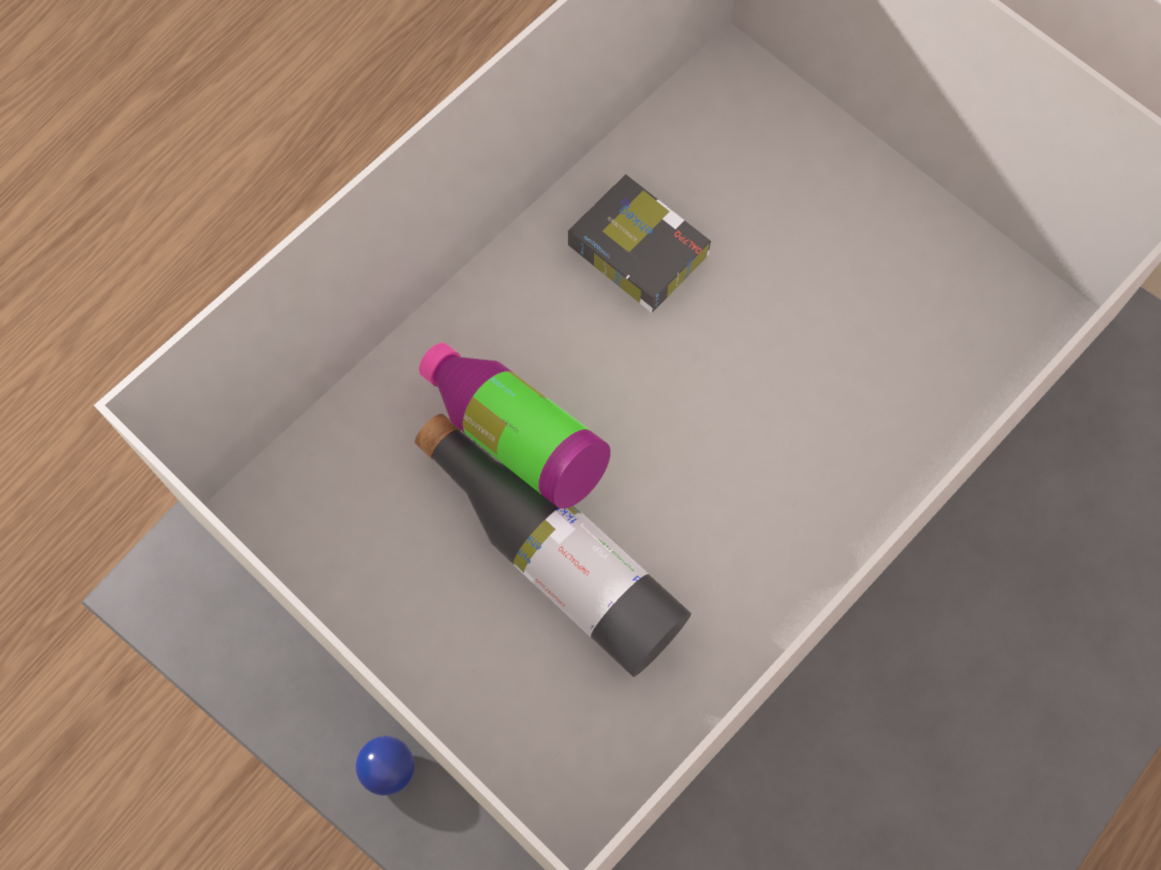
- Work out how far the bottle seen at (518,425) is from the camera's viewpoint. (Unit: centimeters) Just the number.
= 98.9
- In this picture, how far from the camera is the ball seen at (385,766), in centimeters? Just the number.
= 96.8
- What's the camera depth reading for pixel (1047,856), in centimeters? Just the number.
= 98.3
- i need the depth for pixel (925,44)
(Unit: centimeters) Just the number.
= 104.2
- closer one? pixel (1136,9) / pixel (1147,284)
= pixel (1136,9)
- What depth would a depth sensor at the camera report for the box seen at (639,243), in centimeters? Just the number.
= 111.2
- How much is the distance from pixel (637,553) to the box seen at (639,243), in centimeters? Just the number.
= 24.1
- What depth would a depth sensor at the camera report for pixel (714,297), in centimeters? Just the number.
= 112.4
